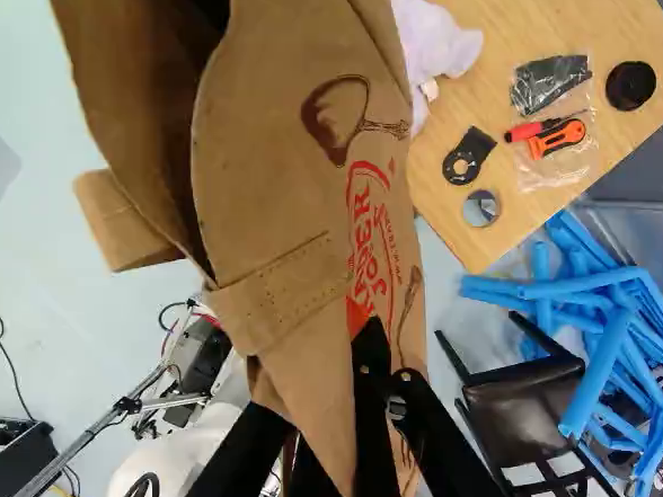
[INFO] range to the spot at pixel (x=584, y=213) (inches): 45.3
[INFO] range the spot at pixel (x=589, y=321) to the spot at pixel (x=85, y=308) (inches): 98.5
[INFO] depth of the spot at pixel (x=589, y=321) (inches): 43.8
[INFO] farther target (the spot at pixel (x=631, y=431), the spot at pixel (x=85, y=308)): spot at pixel (x=85, y=308)
